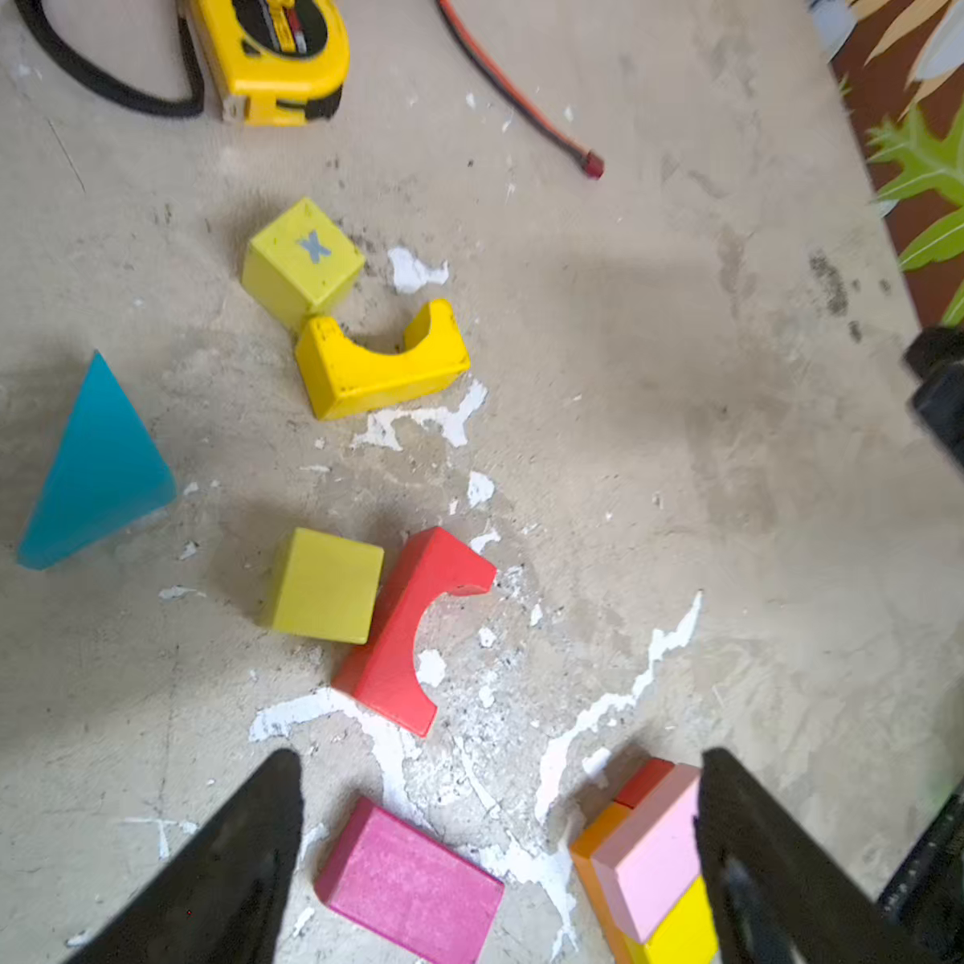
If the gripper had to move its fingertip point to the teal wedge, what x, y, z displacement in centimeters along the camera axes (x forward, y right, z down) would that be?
(5.3, -11.0, -5.2)
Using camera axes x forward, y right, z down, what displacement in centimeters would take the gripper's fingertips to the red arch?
(8.7, -3.0, -0.1)
